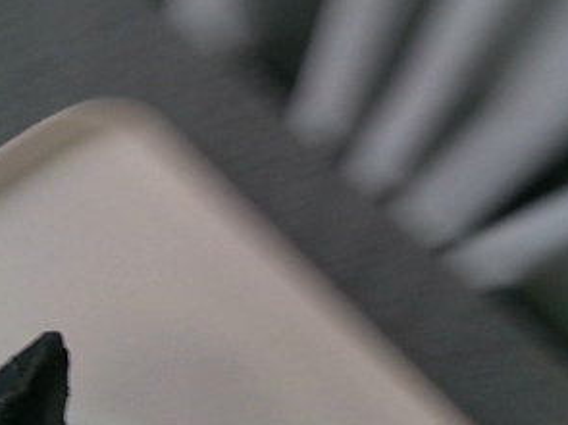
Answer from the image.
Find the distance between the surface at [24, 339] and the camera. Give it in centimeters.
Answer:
33.6cm
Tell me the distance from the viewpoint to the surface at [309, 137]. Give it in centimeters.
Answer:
42.2cm
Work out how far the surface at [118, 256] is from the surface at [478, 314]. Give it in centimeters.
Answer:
17.9cm
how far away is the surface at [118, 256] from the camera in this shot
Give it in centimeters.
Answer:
36.2cm
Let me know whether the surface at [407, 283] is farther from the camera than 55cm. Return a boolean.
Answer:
false
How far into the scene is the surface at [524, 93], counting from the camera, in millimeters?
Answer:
289mm
